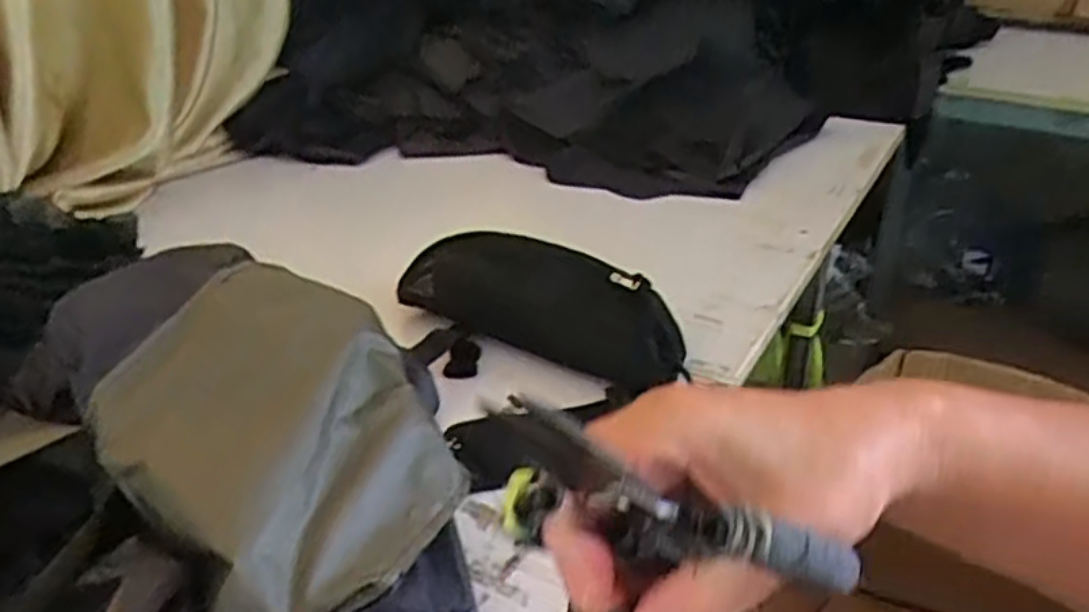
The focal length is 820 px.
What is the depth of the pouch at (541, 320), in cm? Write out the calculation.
Opposite edges: (406, 269), (687, 376)
Real span ≈ 28.4 cm
Apparent span = √((687 - 406)² + (376 - 269)²) = 301 px
Depth = focal length × real span / apparent span = 820 × 28.4 / 301 = 77.4 cm
